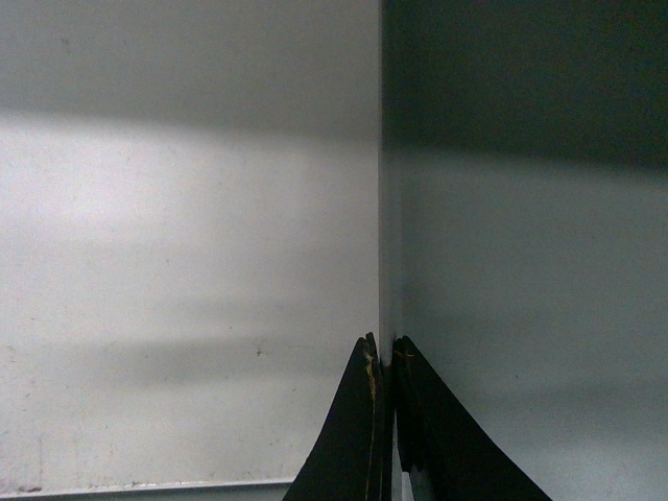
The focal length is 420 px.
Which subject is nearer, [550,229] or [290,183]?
[550,229]

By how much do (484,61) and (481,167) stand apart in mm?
37

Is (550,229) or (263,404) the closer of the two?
(550,229)

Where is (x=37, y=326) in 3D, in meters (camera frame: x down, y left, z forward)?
(0.024, 0.110, 0.151)

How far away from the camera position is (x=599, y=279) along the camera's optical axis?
0.381 ft

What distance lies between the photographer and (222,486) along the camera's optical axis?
0.513ft

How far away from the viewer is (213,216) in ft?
0.55

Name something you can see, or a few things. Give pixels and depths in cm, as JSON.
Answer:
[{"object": "shelf", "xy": [189, 262], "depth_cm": 16.3}, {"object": "tray", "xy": [522, 262], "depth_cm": 11.0}]

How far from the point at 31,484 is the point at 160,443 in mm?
42

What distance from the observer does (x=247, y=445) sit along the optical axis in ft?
0.52

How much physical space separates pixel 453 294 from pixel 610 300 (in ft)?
0.15

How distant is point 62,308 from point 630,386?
0.18 m

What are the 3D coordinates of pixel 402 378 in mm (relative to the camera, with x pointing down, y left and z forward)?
(24, -12, 83)

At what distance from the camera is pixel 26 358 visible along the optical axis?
150 millimetres

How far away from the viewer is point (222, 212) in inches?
6.61

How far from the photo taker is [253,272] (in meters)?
0.17

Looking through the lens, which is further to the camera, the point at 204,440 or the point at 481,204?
the point at 204,440

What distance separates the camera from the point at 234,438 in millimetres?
158
